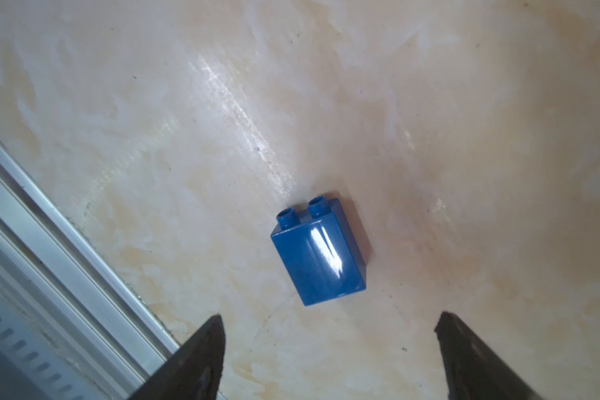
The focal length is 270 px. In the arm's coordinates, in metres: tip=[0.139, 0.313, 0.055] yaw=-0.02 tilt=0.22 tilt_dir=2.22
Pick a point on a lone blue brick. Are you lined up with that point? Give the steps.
Lone blue brick: at (320, 253)
Going straight down, the gripper lands at: (336, 278)
Gap right in the image ≈ -0.007 m
Gap up in the image ≈ 0.012 m
Image right, in the arm's axes = (cos(yaw), sin(yaw)) = (cos(-0.02), sin(-0.02)) = (1.000, -0.020)
Image up, in the arm's axes = (-sin(yaw), cos(yaw)) = (0.020, 1.000)
Move = gap right · image right + gap up · image up = -0.007 · (1.000, -0.020) + 0.012 · (0.020, 1.000) = (-0.007, 0.012) m
Goal = tip + move = (0.139, 0.313) + (-0.007, 0.012) = (0.132, 0.325) m
Distance to move = √((-0.007)² + 0.012²) = 0.014 m
Lined up (within 0.02 m)? 0.014 < 0.02, so yes
